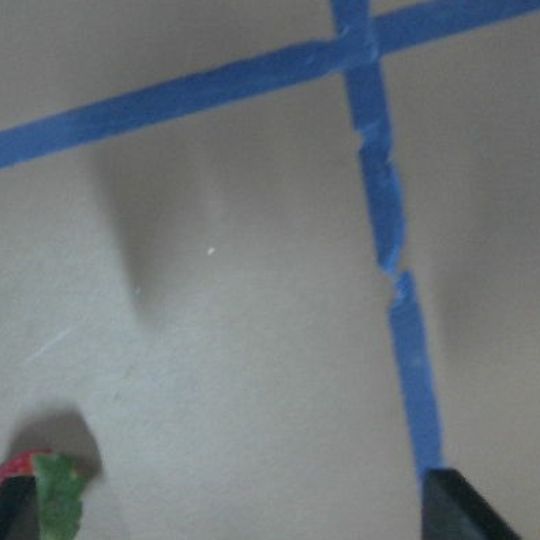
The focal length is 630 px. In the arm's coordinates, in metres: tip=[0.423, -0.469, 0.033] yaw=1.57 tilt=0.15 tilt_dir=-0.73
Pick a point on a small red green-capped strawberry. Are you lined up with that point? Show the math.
Small red green-capped strawberry: pixel (59, 482)
Spot straight below the gripper: (230, 415)
Error right in the picture ≈ -0.052 m
Error up in the picture ≈ -0.016 m
Picture right, in the arm's axes = (cos(yaw), sin(yaw)) = (cos(1.57), sin(1.57)) = (0.001, 1.000)
Picture up, in the arm's axes = (-sin(yaw), cos(yaw)) = (-1.000, 0.001)
Move = error right × picture right + error up × picture up = -0.052 × (0.001, 1.000) + (-0.016) × (-1.000, 0.001) = (0.016, -0.052) m
Goal = tip + move = (0.423, -0.469) + (0.016, -0.052) = (0.439, -0.521) m
Distance to move = √(0.016² + (-0.052)²) = 0.054 m
Lined up (within 0.02 m)? 0.054 ≥ 0.02, so no
